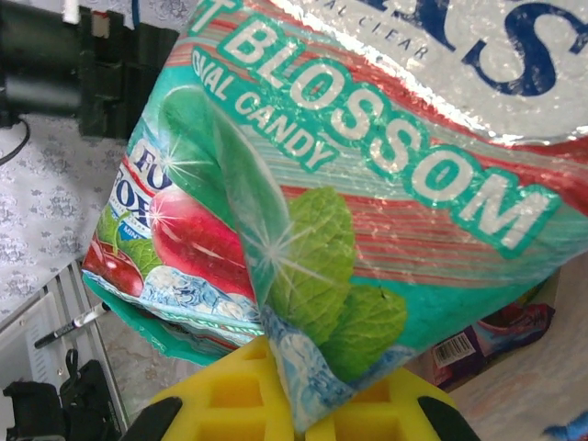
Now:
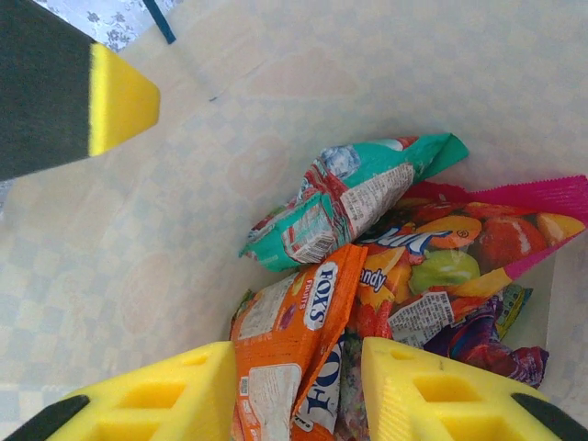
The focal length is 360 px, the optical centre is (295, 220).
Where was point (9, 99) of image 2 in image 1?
moved
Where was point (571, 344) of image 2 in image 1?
[570, 297]
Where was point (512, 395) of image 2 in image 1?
on the gripper
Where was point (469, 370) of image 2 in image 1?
on the gripper
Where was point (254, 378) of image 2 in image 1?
hidden
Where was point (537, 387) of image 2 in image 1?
[541, 331]
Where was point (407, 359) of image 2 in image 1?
on the gripper
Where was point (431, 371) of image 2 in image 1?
on the gripper
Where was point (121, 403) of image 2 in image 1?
on the gripper
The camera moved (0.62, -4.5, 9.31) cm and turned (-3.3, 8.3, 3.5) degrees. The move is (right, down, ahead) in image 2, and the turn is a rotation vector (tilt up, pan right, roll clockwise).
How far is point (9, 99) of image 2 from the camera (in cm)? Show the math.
Match in image 1: it moved, so can't triangulate
Estimated depth ≈ 9.7 cm
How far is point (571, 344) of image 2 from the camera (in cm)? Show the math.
Match in image 1: (570, 297)
Lens distortion: small
With the camera's turn undone = (570, 297) rotated by (3.3, -8.3, -3.5) degrees = (496, 256)
Disparity in y = 256 − 344 = -88 px
Pixels from centre = 256 − 220 = 36 px
Depth = (focal length × move down − pixels from centre × move ahead) / disparity = (360 × (-4.5) − 36 × 9.31) / (-88) = (-1620 − 335.16) / (-88) = -1955.16 / (-88) = 22.2 cm
